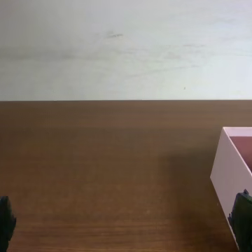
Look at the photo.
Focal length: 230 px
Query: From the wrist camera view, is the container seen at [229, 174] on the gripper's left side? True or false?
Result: false
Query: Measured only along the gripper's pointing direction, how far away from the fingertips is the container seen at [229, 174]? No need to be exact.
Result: 16 centimeters in the pointing direction.
